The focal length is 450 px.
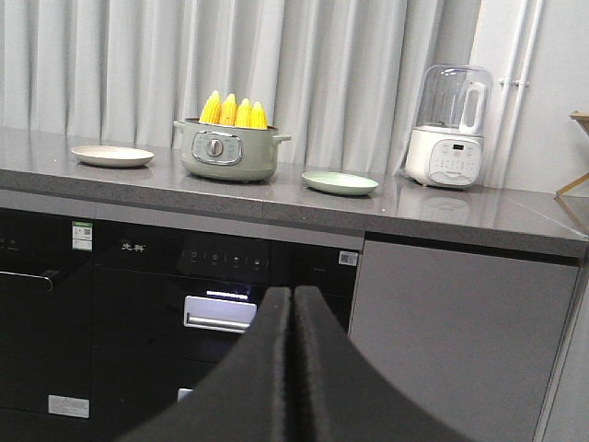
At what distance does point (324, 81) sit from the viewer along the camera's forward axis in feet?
5.048

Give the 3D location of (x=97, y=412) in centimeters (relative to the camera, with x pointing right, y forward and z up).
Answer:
(-47.9, 112.8, -49.8)

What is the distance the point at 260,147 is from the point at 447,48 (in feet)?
2.676

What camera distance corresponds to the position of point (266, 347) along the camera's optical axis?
8.6 cm

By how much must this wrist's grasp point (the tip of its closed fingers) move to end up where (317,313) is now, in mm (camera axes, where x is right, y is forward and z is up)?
(5, -19, 7)

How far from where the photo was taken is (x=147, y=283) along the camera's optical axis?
104.1 cm

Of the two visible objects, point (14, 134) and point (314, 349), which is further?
point (14, 134)

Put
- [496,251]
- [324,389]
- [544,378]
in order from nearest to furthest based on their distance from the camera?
[324,389] → [496,251] → [544,378]

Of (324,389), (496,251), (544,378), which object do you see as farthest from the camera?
(544,378)

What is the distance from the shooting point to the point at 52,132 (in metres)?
1.619

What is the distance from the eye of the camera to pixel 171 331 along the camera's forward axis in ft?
3.503

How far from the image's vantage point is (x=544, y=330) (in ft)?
3.331

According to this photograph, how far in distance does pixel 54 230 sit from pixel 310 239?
562 mm

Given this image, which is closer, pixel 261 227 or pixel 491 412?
pixel 261 227

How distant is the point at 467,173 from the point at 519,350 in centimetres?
53.3

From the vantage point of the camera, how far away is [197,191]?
99.2 cm

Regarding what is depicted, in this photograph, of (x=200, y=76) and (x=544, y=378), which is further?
(x=200, y=76)

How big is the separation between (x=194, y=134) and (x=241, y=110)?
0.687 ft

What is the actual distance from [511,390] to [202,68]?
4.205ft

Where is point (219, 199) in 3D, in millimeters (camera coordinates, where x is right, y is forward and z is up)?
(-159, 972, 16)

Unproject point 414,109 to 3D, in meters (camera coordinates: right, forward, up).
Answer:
(0.395, 1.524, 0.323)

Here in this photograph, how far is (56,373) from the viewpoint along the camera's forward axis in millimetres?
1104

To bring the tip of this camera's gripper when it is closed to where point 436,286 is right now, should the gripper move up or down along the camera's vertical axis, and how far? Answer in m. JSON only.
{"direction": "down", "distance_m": 0.144}

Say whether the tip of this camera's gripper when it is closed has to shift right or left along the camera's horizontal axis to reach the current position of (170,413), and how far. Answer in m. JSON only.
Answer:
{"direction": "left", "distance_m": 0.017}

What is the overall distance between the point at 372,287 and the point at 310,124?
724 mm

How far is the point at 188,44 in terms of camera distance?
1517 mm

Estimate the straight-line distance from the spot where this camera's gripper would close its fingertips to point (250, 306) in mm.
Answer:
951
